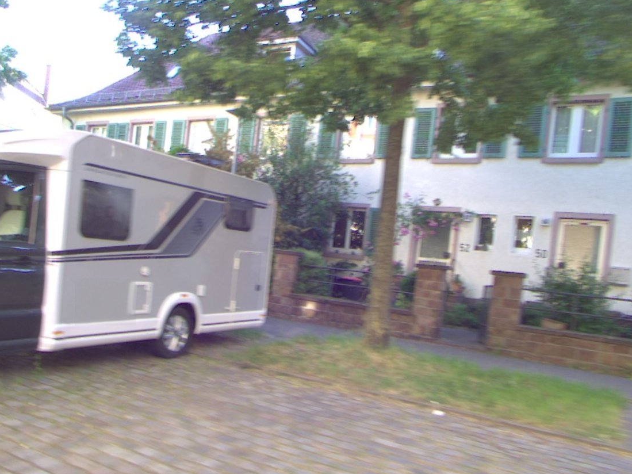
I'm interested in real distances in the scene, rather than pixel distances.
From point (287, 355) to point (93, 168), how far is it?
382cm

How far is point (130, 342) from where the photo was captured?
21.9 feet

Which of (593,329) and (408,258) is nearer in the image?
(593,329)

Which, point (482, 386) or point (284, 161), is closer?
point (482, 386)

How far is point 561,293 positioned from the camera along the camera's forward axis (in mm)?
11737

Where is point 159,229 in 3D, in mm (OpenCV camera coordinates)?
(-1984, -89, 7020)

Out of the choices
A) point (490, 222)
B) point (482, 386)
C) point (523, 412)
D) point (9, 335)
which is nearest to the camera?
point (9, 335)

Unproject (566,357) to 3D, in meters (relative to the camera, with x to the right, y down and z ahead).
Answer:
(4.48, 2.11, 10.63)

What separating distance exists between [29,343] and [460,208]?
40.6 ft

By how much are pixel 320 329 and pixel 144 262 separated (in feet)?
19.5

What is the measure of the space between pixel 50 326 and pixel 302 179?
1127cm

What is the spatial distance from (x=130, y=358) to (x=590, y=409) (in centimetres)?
570

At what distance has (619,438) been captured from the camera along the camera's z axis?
5.97 metres

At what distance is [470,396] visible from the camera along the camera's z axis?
23.0 feet

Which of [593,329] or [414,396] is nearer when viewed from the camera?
[414,396]

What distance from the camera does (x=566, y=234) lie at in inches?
580

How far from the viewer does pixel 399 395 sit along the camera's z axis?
670 centimetres

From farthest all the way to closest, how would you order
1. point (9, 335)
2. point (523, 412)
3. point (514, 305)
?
point (514, 305)
point (523, 412)
point (9, 335)

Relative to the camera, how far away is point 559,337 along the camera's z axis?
10713 mm

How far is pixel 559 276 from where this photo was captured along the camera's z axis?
1201 cm

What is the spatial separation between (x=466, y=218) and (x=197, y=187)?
959cm

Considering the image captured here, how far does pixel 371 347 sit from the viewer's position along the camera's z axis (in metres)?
8.35

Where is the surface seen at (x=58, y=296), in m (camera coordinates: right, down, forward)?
(-2.70, 0.59, 5.69)
